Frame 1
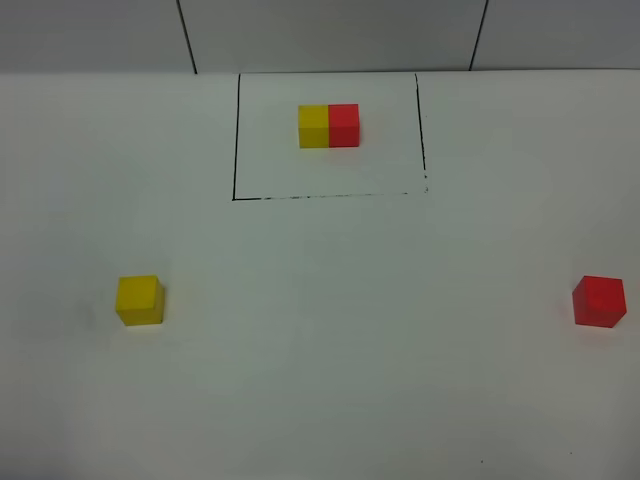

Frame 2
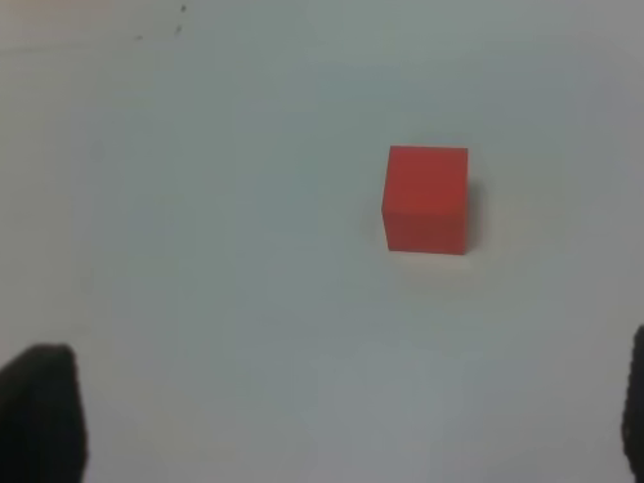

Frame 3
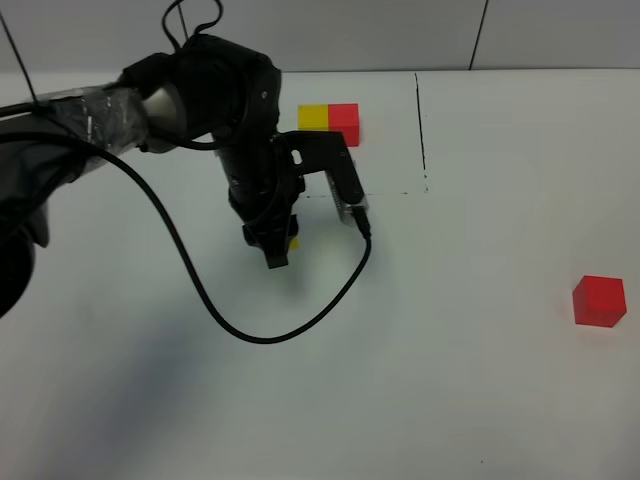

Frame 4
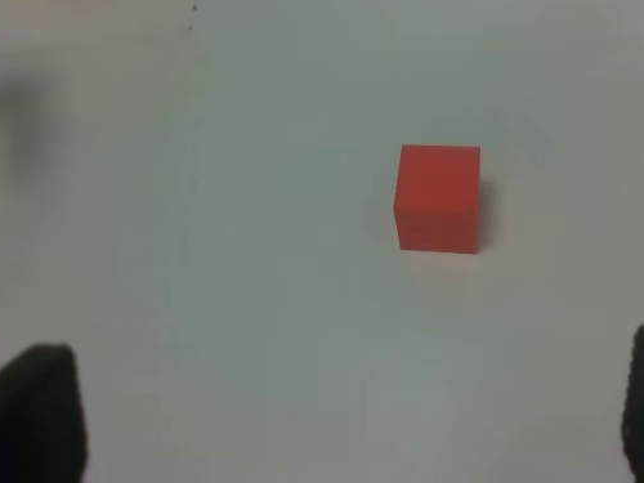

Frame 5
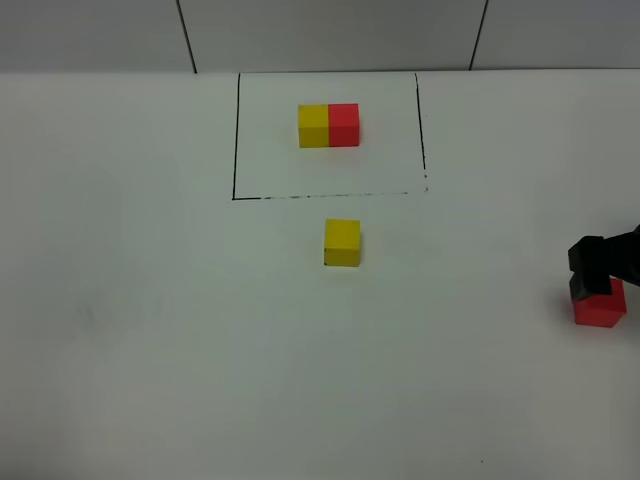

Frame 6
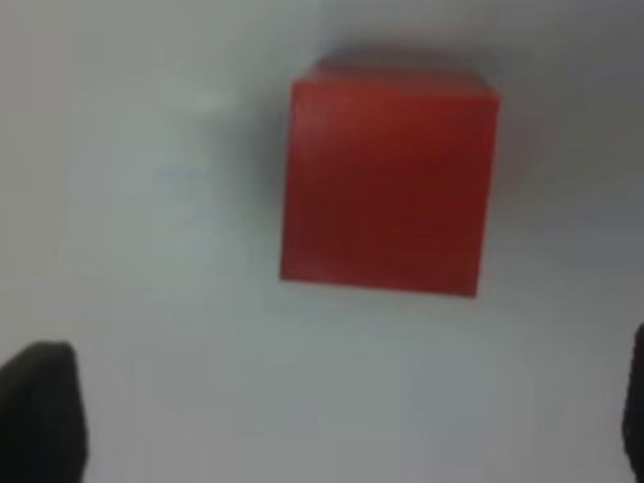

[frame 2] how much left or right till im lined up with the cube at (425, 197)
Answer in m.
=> 0.049 m right
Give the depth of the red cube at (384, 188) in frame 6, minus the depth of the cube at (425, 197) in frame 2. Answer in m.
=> -0.219 m
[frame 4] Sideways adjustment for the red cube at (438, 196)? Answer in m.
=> 0.055 m right
